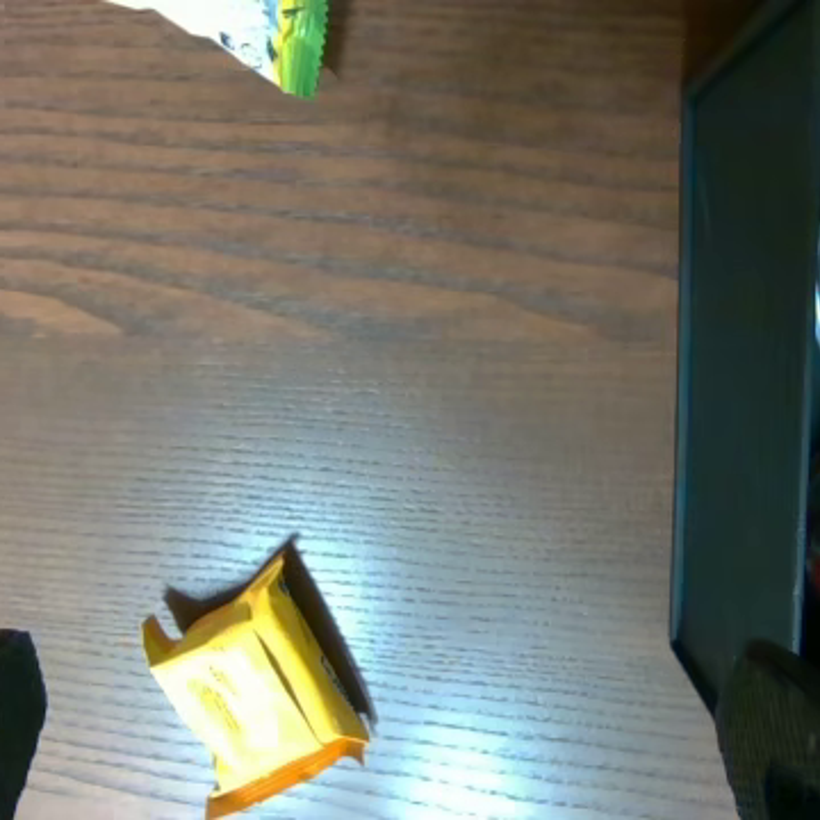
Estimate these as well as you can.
**Question:** Would you say the end effector should go up or down, in its camera view, to point directly at the yellow packet seen at (244, 675)?
[A] up
[B] down
**Answer:** B

**Question:** The yellow packet seen at (244, 675) sits on which side of the fingers, left or right?
[A] left
[B] right
**Answer:** A

**Question:** Compute the depth of the yellow packet seen at (244, 675) in camera coordinates.
[A] 0.242 meters
[B] 0.093 meters
[C] 0.058 meters
[D] 0.150 meters
**Answer:** A

